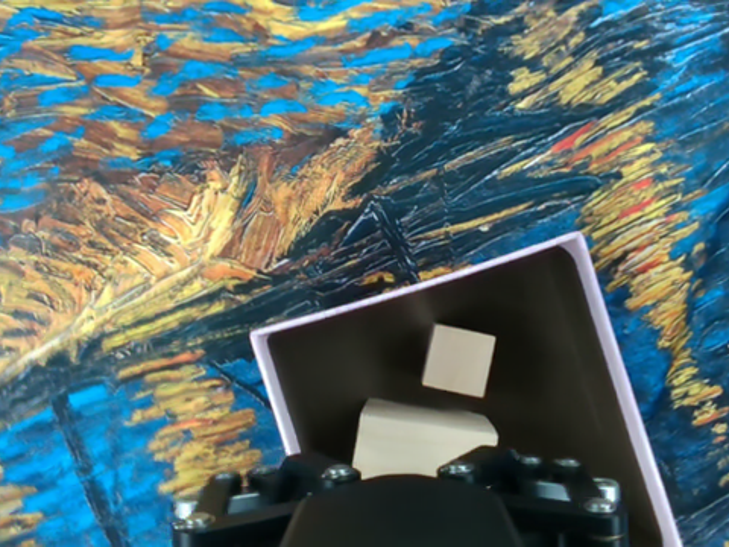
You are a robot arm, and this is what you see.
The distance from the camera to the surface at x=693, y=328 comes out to 35.2 cm.
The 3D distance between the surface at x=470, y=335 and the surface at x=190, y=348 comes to 14.6 cm.
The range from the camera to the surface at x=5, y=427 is 36.6 cm.
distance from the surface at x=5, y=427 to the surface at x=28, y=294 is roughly 7.0 cm
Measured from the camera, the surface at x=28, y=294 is 36.9 cm away.
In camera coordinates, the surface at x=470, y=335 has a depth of 32.6 cm.
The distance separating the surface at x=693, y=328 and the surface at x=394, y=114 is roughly 19.4 cm.
